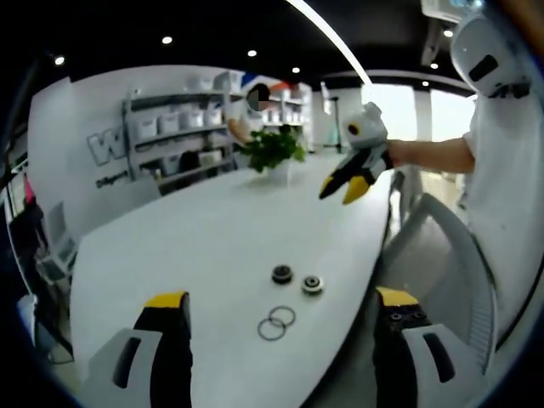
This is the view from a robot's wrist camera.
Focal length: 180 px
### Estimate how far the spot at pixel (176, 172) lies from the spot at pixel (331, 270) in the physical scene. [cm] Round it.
239 cm

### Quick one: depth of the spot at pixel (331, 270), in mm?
360 mm

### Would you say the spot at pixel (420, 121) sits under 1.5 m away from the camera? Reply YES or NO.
NO

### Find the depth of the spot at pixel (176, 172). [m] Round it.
2.13 m

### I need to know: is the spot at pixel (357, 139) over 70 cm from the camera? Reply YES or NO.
NO

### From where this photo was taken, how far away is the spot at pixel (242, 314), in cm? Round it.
28 cm

